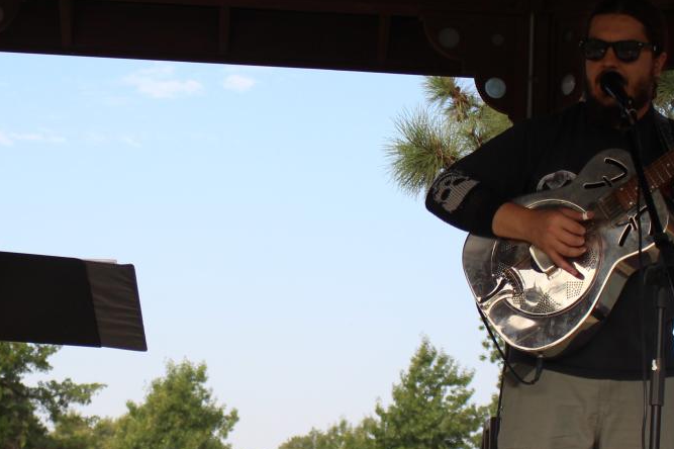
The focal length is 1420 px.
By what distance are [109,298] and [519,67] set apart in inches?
132

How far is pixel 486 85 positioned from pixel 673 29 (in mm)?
1038

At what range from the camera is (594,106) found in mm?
3832

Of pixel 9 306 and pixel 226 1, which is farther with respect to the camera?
pixel 226 1

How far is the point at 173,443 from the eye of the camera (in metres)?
40.2

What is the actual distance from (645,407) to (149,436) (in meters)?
38.5

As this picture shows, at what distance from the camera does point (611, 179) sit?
3741mm

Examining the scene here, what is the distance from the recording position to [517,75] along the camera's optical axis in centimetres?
619

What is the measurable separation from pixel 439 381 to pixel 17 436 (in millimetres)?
18185

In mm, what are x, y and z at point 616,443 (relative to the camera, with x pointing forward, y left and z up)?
(3598, -704, -551)

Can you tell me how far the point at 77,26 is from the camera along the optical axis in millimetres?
6520

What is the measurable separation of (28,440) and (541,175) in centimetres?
3569

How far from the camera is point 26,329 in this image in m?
3.38

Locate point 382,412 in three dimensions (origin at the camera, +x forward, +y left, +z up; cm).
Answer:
(5153, -164, -681)

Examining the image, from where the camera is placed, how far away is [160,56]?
21.5 ft

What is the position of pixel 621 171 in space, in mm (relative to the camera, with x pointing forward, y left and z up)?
(3743, -741, 138)

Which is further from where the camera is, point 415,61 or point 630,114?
point 415,61

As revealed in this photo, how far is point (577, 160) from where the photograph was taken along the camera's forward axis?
12.7 ft

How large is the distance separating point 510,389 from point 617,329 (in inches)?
12.8

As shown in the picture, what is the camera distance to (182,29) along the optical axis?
6.58 metres
